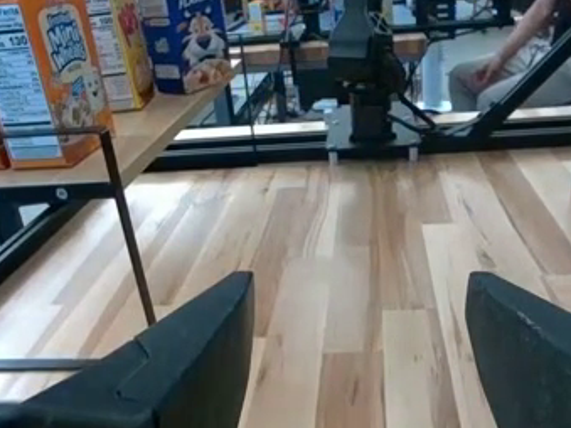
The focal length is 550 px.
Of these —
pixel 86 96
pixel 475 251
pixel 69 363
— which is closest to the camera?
pixel 86 96

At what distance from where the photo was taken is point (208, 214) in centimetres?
63.7

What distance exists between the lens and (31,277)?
21.67 inches

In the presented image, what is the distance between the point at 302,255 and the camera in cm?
52.6

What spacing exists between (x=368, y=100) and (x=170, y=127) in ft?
1.149

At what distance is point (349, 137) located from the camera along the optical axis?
2.462ft

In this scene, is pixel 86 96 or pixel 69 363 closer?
pixel 86 96

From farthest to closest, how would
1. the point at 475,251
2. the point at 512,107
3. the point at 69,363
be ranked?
the point at 512,107, the point at 475,251, the point at 69,363

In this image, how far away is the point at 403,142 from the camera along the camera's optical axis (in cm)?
71.5

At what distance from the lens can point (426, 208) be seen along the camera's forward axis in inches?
23.03

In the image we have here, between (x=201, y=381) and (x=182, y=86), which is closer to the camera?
(x=201, y=381)

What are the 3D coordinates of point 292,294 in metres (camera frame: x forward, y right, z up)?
(0.471, 0.006, -0.069)

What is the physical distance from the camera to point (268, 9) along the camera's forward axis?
2172 millimetres

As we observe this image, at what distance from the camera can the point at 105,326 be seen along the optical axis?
1.511 feet

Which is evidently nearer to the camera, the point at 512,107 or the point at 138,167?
the point at 138,167

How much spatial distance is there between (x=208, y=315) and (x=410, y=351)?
32.9 cm

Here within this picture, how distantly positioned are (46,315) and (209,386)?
45.7 centimetres

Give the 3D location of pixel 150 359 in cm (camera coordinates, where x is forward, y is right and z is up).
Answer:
(7.0, -1.7, -1.8)

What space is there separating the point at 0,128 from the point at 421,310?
32.7 cm

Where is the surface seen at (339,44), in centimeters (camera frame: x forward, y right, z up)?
(68.3, 6.9, 21.4)

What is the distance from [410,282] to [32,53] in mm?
330

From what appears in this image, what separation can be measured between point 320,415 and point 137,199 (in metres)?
0.443

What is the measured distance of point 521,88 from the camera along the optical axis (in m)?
0.679
